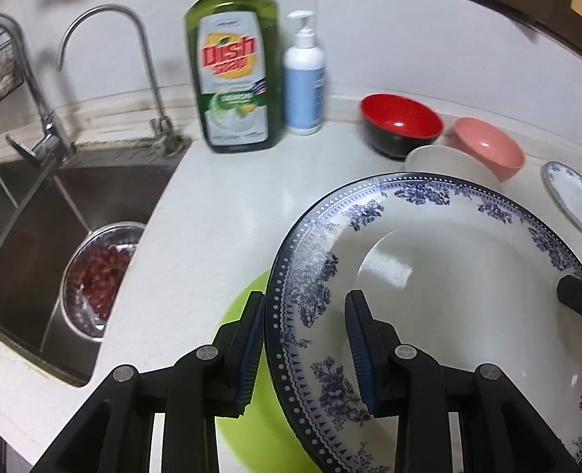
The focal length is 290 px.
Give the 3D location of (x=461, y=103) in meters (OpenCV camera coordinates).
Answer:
(0.273, -0.214, 0.367)

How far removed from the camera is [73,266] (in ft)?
1.366

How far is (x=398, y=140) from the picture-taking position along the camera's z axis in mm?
304

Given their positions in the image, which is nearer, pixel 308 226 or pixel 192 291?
pixel 308 226

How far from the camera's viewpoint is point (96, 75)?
0.368 metres

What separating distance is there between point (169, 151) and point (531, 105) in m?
0.614

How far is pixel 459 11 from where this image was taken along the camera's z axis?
25.1 centimetres

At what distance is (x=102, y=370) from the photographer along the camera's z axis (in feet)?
0.632

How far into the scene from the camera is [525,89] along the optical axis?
0.311 m

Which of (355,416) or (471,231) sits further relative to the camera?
(471,231)

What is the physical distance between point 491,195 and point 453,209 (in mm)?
35

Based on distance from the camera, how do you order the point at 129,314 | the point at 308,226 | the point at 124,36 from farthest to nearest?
the point at 124,36, the point at 129,314, the point at 308,226

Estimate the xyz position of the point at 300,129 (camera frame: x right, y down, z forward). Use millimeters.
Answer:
(12, -147, 379)

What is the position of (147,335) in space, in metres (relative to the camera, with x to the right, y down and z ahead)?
(-0.125, 0.086, 0.217)

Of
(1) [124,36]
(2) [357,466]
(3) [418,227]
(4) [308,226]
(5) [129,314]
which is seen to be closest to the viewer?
(2) [357,466]

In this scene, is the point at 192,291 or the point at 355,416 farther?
the point at 192,291

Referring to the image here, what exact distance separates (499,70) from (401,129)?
208mm

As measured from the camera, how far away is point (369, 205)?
16.2 cm

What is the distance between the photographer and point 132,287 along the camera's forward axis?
0.804ft

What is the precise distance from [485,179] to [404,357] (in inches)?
11.81

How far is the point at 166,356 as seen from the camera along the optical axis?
20.7 cm

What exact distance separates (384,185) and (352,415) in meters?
0.129

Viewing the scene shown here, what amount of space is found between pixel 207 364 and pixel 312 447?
0.152 ft
